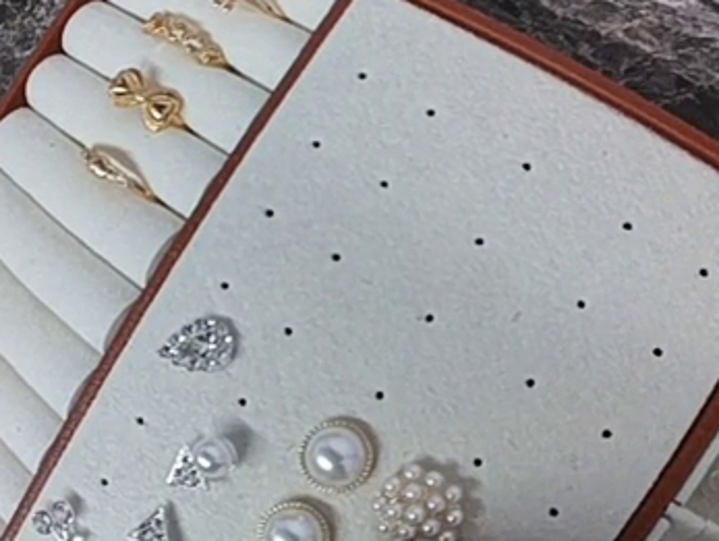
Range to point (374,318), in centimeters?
Roughly 11.3 centimeters.

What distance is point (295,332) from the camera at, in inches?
Maybe 4.6 inches.

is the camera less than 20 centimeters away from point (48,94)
Yes.

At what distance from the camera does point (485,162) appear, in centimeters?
The depth is 11.3 centimeters.

